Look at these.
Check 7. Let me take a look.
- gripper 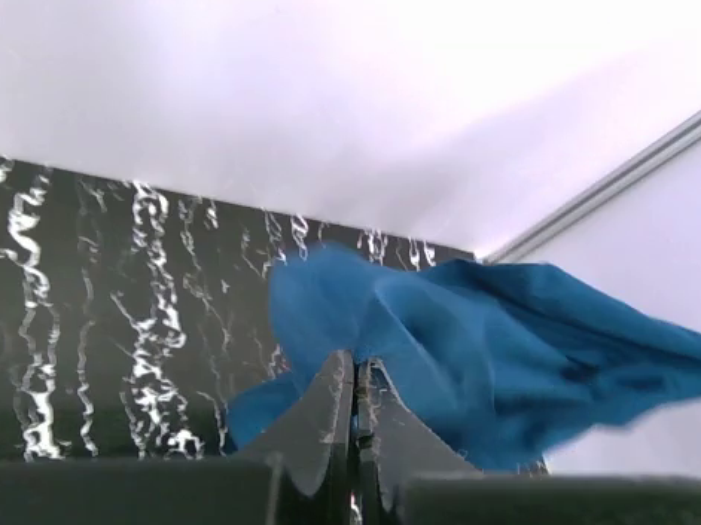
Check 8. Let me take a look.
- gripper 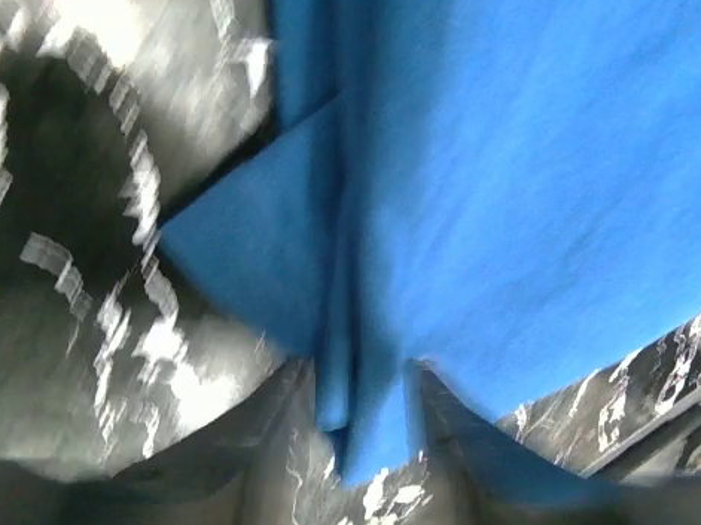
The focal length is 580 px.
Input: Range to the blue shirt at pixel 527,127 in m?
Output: I'd say 0.139 meters.
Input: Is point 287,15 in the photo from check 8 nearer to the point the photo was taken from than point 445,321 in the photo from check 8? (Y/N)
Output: Y
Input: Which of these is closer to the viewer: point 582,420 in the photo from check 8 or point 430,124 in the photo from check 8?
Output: Point 430,124 in the photo from check 8 is nearer.
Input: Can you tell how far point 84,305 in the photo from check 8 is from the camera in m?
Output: That's 0.128 meters.
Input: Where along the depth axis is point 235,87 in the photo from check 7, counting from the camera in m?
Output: 0.617 meters, roughly.
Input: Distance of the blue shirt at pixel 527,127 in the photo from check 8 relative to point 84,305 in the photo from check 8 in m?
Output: ~0.110 meters
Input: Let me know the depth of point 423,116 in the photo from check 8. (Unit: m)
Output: About 0.122 meters from the camera.
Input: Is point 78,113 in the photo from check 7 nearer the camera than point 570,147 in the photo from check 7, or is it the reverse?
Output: Going with point 78,113 in the photo from check 7.
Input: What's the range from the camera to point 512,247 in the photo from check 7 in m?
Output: Somewhere near 1.061 meters.
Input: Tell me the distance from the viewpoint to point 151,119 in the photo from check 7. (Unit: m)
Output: About 0.634 meters from the camera.
